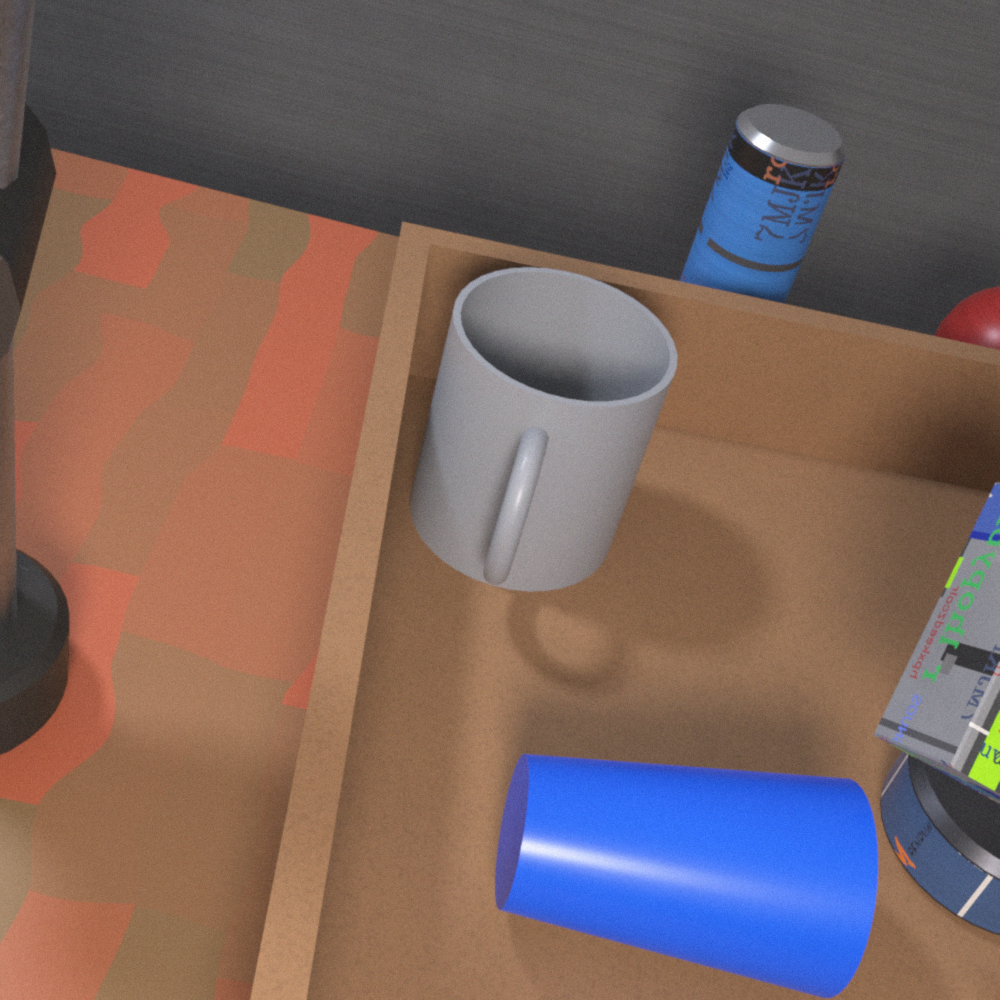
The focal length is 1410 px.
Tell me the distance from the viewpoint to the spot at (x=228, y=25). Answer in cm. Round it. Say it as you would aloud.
one hundred one centimetres
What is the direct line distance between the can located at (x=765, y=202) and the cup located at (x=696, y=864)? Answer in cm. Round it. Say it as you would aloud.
thirty-four centimetres
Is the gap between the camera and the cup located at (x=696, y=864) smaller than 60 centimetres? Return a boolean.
true
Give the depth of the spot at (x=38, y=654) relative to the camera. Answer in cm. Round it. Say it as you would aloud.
forty-six centimetres
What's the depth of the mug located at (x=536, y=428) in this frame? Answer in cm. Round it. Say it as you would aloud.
fifty-two centimetres
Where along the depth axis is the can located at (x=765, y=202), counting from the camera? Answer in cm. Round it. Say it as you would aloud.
sixty-five centimetres
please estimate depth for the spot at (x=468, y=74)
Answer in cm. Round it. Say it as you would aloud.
one hundred one centimetres
